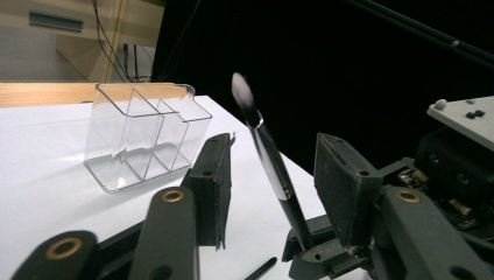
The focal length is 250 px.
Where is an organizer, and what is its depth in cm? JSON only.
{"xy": [149, 121], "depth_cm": 24.9}
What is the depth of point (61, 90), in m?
0.415
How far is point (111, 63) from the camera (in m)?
1.496
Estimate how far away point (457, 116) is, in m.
0.146
